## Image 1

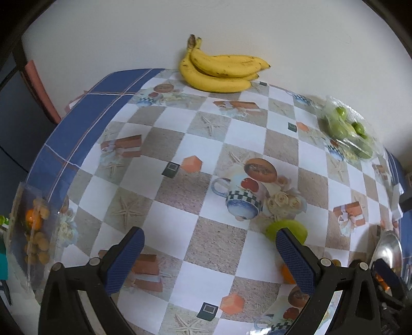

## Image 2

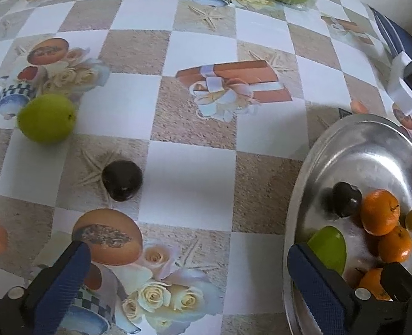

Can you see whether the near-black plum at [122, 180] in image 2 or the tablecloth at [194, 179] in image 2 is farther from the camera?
the tablecloth
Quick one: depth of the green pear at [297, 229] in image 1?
158 mm
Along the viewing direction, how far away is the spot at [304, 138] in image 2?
192 mm
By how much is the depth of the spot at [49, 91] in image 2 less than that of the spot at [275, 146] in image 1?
73 mm
